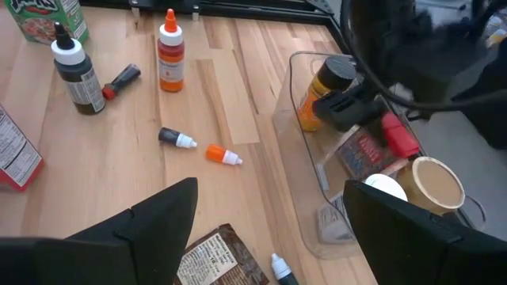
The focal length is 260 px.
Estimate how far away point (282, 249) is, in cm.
30.0
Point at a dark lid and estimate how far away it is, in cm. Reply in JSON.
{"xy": [337, 71], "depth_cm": 31.8}
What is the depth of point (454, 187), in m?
0.261
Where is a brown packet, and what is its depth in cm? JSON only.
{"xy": [219, 264], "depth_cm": 27.5}
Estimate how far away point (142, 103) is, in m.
0.365
